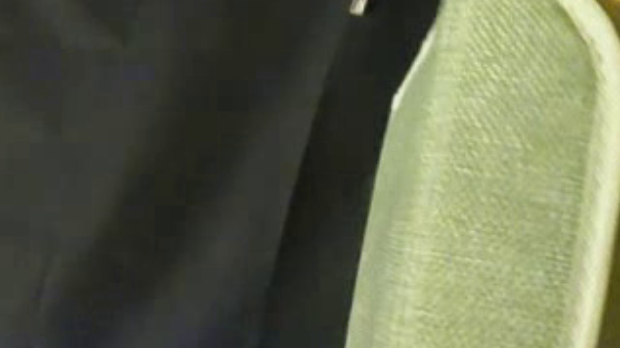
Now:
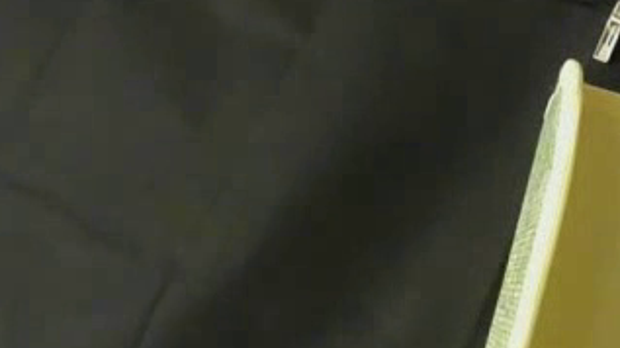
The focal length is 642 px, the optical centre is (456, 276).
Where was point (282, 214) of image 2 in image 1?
[124, 186]
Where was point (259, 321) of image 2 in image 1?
[122, 270]
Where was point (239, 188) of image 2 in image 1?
[91, 172]
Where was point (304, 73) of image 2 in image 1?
[124, 73]
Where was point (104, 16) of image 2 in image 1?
out of view
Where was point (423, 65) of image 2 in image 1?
[214, 48]
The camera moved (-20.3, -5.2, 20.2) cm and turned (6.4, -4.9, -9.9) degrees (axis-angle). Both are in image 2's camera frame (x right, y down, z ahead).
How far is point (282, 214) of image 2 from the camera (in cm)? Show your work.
Same point in image 1: (124, 186)
Lens distortion: too large to triangulate
Depth by eye ~ 77.0 cm
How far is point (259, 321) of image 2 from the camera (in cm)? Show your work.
Same point in image 1: (122, 270)
Lens distortion: too large to triangulate
Depth by eye ~ 75.0 cm
